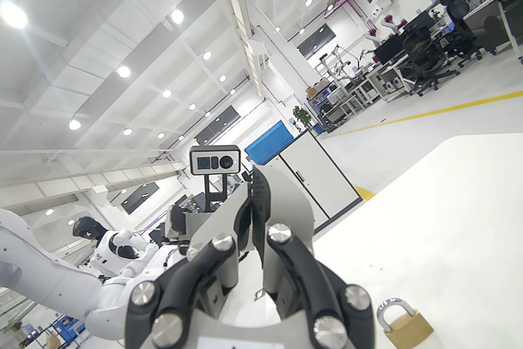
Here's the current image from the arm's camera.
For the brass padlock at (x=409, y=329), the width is 1.7 inches.
